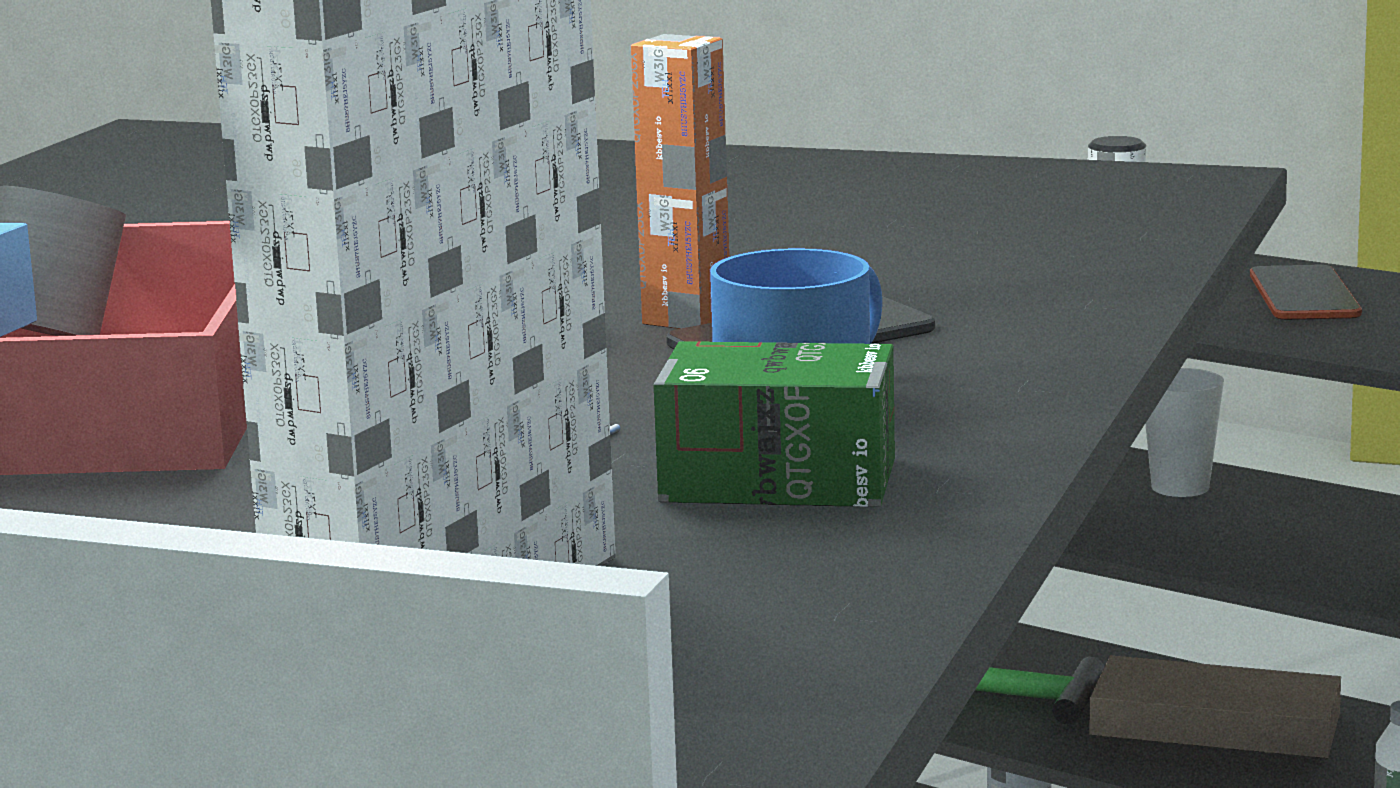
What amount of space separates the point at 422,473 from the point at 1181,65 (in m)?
3.18

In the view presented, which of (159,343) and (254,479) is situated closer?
(254,479)

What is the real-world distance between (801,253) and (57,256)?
1.444 ft

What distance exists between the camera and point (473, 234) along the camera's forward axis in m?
1.21

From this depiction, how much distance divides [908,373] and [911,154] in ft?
1.94

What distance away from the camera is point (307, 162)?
112.2 centimetres

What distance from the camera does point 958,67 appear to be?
4.46 meters

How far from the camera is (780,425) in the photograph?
1409 millimetres

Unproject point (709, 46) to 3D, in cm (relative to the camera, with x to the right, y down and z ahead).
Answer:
(0.6, -21.1, 170.1)

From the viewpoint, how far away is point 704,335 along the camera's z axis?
66.77 inches

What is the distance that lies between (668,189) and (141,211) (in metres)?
0.55

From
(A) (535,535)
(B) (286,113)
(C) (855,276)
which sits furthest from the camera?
(C) (855,276)

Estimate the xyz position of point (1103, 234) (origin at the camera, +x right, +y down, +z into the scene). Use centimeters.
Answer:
(27.9, -11.0, 193.4)

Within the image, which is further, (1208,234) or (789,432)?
(1208,234)

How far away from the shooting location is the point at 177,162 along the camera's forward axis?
7.417ft

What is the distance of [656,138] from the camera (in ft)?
5.61

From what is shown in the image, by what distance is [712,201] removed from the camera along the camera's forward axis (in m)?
1.73
